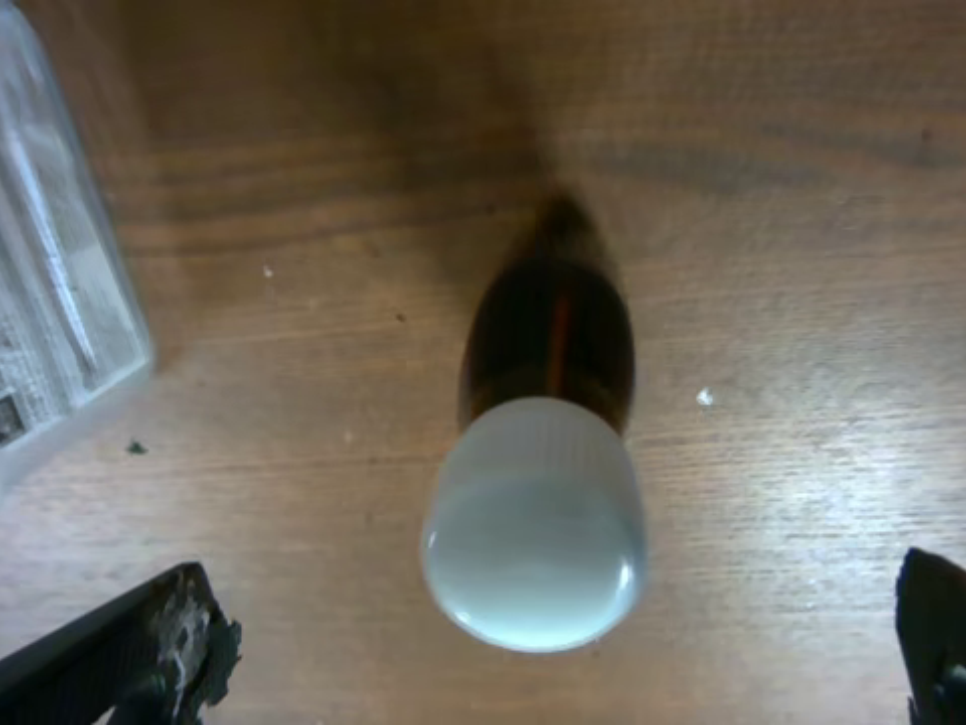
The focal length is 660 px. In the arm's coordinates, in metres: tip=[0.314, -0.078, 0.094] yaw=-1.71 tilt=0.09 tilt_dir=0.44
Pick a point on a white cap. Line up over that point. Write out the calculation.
White cap: at (532, 530)
Going straight down, the gripper lands at: (528, 600)
Error right in the image ~ 0.001 m
Error up in the image ~ 0.017 m
Image right, in the arm's axes = (cos(yaw), sin(yaw)) = (cos(-1.71), sin(-1.71)) = (-0.139, -0.990)
Image up, in the arm's axes = (-sin(yaw), cos(yaw)) = (0.990, -0.139)
Move = error right * image right + error up * image up = 0.001 * (-0.139, -0.990) + 0.017 * (0.990, -0.139) = (0.017, -0.003) m
Target = tip + move = (0.314, -0.078) + (0.017, -0.003) = (0.331, -0.081) m
Length of the move = sqrt(0.017**2 + (-0.003)**2) = 0.017 m
Lined up to begin with (within 0.02 m)? 0.017 < 0.02, so yes
